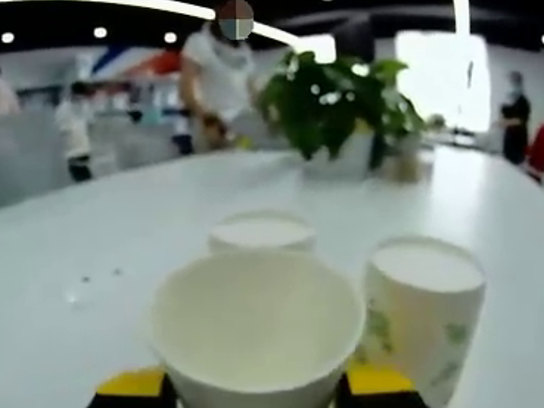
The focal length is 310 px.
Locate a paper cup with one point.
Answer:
(257, 340)

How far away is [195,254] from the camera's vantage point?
0.332 meters

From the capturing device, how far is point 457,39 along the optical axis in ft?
13.349

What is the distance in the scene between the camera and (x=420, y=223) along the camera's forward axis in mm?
415

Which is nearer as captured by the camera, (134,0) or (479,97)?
(134,0)

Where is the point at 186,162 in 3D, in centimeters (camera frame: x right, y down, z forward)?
(-28.2, -14.1, 101.7)

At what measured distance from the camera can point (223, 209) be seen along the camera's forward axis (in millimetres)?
487

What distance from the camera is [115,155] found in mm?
2192

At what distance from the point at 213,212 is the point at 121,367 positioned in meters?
0.324

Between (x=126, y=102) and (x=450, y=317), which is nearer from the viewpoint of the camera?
(x=450, y=317)

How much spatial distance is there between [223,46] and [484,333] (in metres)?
1.511

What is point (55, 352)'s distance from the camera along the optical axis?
0.166 metres

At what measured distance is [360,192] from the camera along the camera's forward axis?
0.587m

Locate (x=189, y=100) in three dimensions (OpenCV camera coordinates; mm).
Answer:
(-369, -480, 1357)

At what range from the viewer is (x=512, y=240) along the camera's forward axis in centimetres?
34.4

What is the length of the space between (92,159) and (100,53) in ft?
11.119

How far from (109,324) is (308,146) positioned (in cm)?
54.7

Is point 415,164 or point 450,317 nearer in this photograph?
point 450,317
